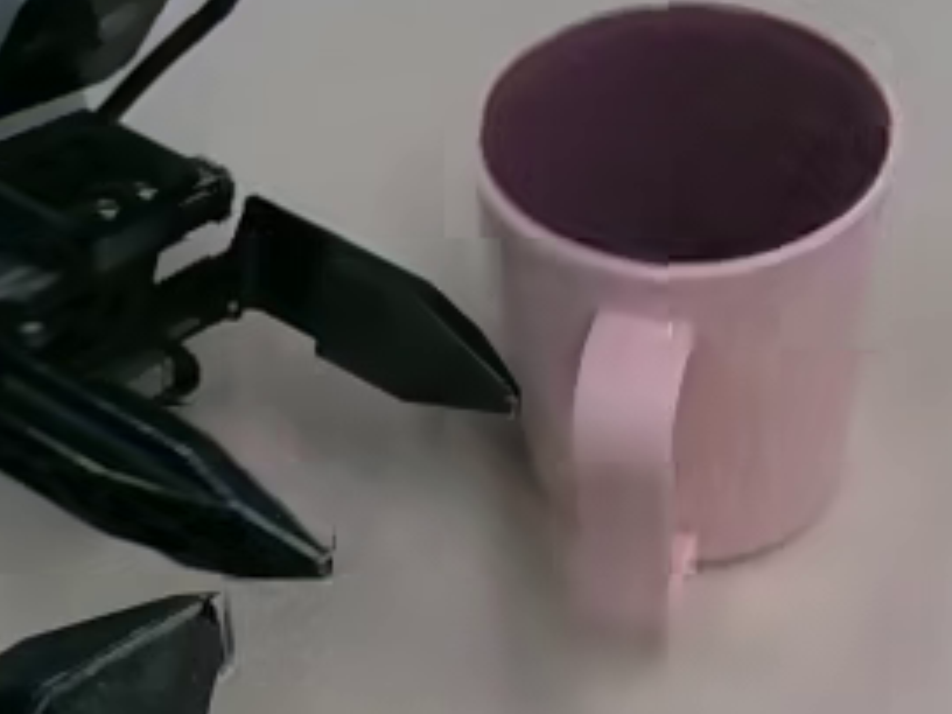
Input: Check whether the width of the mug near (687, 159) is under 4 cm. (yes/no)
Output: no
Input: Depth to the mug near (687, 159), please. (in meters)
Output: 0.300 m from the camera.
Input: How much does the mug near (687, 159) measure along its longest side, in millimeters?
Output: Around 118 mm, longest side.
